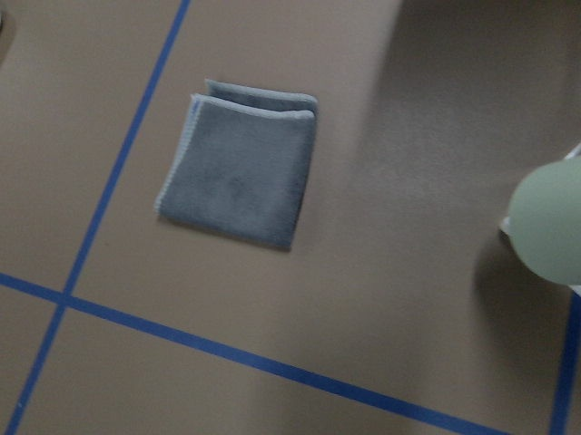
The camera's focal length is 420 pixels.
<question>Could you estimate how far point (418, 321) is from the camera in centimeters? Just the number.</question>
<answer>31.6</answer>
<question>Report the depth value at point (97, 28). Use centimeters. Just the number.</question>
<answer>44.4</answer>
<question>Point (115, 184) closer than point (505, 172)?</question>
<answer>no</answer>
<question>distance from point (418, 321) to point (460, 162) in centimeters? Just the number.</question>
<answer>13.2</answer>
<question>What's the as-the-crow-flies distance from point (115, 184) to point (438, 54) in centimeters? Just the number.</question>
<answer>31.4</answer>
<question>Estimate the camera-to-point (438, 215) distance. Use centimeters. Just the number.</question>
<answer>33.2</answer>
